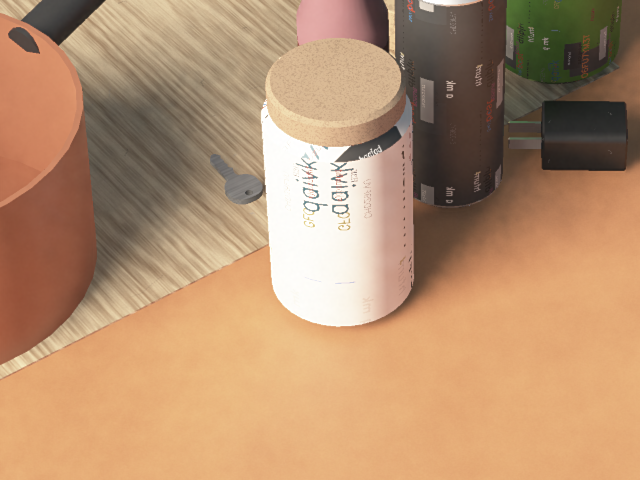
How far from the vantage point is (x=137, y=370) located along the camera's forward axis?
1138mm

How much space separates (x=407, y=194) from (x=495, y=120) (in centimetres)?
8.6

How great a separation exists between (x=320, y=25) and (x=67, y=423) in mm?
226

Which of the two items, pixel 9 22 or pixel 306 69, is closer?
pixel 306 69

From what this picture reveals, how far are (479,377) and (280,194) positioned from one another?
12.6 cm

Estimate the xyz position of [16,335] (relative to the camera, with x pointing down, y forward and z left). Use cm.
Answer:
(4.5, 113.6, 14.2)

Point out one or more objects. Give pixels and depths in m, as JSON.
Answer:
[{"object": "key", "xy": [237, 184], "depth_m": 1.224}]

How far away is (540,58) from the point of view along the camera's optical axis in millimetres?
1262

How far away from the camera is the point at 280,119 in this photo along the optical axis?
1079 millimetres

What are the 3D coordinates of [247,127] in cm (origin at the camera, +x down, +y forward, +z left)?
(-5.8, 126.2, 3.8)

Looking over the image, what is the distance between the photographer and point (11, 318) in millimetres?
1127

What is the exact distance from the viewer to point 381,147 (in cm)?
108.1

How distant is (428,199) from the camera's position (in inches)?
47.44

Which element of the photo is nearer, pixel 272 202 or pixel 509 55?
pixel 272 202

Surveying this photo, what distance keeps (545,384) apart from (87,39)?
35.0 cm

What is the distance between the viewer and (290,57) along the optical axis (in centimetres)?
110.0

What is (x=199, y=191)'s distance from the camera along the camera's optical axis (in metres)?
1.227
